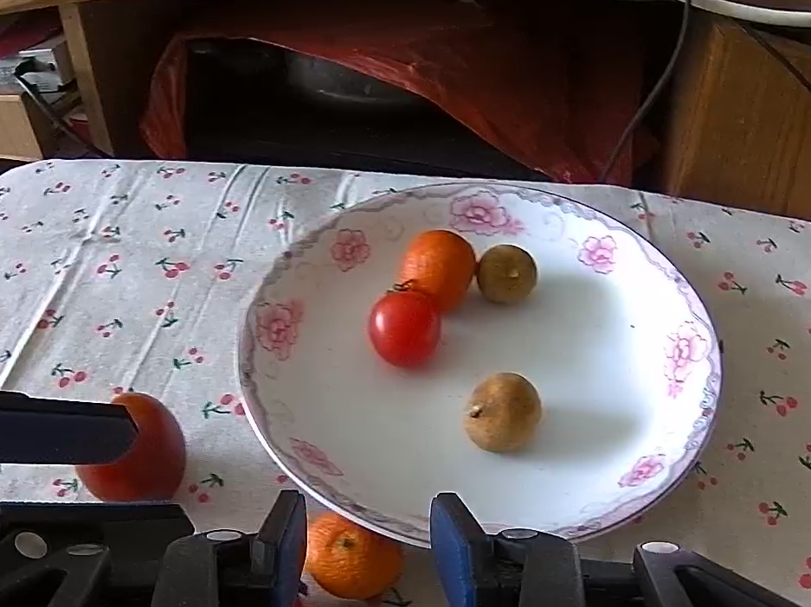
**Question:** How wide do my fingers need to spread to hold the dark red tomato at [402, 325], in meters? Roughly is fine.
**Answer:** Roughly 0.03 meters.

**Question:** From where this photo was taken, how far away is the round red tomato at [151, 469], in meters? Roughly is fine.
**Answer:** Roughly 0.21 meters.

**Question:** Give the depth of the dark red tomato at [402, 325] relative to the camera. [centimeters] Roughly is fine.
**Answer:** Roughly 24 centimeters.

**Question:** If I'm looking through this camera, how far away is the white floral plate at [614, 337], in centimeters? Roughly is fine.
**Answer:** Roughly 26 centimeters.

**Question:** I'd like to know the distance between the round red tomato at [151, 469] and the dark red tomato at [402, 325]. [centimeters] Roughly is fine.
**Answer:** Roughly 11 centimeters.

